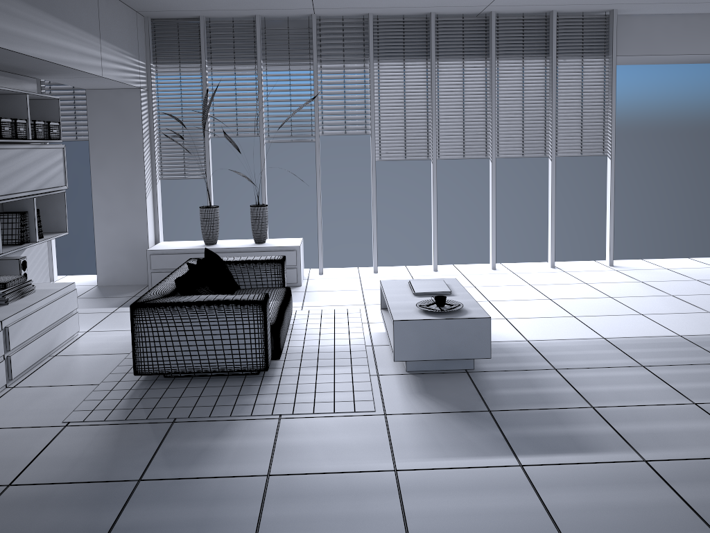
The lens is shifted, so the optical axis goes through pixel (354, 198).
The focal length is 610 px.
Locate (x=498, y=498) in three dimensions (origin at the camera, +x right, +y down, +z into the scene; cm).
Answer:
(62, 131, 266)

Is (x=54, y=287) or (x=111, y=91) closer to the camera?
(x=54, y=287)

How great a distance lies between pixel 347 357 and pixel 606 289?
3.24 meters

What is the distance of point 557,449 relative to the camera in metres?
3.07

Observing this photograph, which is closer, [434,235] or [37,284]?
[37,284]

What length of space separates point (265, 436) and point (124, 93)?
478 centimetres

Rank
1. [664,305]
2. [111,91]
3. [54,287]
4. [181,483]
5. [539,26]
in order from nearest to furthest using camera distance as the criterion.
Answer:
1. [181,483]
2. [54,287]
3. [664,305]
4. [111,91]
5. [539,26]

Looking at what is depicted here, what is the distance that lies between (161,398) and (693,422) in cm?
308

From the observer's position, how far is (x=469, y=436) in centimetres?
323

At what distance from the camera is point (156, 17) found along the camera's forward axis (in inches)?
277

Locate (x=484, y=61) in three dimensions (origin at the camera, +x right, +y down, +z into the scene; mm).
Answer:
(1547, -1638, 7313)

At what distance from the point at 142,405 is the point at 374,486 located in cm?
165

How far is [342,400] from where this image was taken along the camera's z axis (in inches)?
146

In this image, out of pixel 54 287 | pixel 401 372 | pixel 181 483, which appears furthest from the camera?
pixel 54 287

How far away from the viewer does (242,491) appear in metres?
2.76

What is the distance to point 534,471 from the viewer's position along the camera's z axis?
287 cm

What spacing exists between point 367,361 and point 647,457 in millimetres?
1929

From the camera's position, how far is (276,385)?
3.96 metres

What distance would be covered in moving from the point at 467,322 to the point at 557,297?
2353 millimetres

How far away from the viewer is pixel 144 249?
697cm

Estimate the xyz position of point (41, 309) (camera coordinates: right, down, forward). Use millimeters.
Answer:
(-2300, 812, 4489)

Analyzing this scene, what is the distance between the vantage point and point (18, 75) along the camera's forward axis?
5354mm
